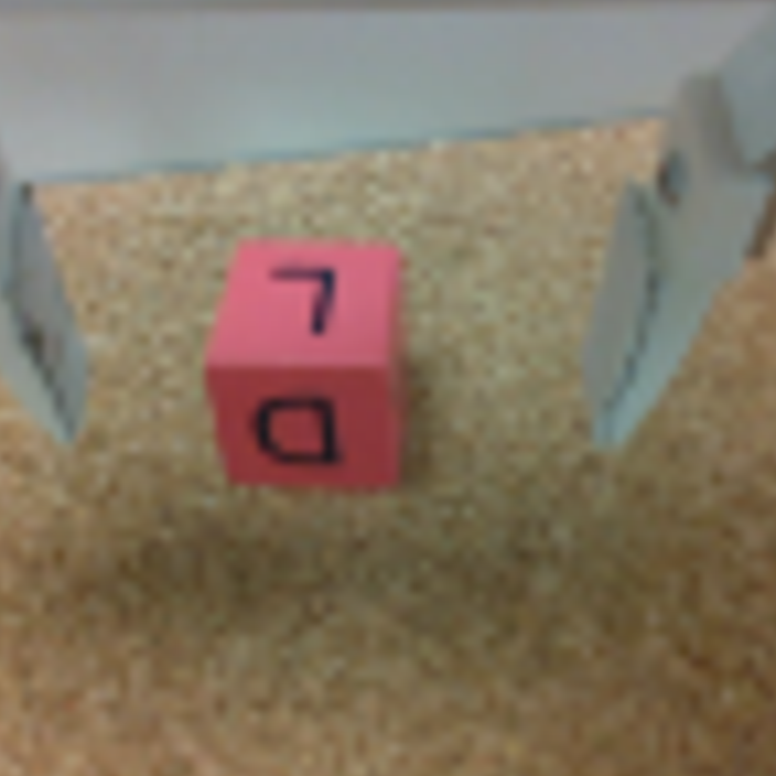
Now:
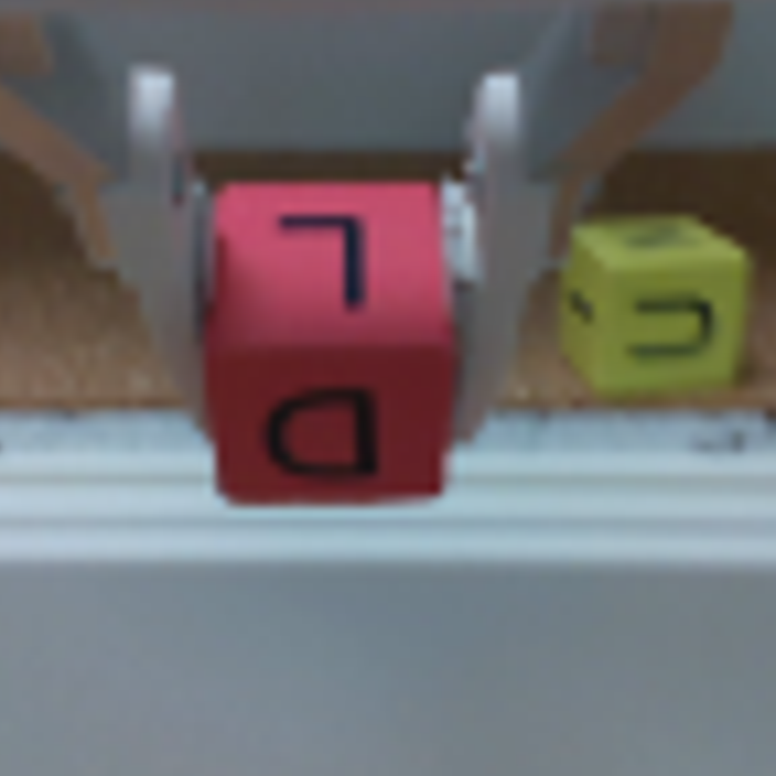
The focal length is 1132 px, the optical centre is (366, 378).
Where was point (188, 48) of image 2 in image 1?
out of view
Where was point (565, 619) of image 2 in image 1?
out of view
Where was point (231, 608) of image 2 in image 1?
out of view
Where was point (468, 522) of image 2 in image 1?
out of view
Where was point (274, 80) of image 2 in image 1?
out of view
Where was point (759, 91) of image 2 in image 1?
out of view
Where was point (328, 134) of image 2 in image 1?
out of view
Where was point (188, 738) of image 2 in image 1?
out of view
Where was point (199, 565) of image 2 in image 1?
out of view
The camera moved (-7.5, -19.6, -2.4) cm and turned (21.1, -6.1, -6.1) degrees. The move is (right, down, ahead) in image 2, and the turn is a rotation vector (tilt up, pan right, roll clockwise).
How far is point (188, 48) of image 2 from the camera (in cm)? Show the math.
In image 1: out of view, so can't triangulate
Estimated depth ≈ 58.6 cm
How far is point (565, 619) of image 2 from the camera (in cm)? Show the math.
In image 1: out of view, so can't triangulate
Estimated depth ≈ 25.4 cm
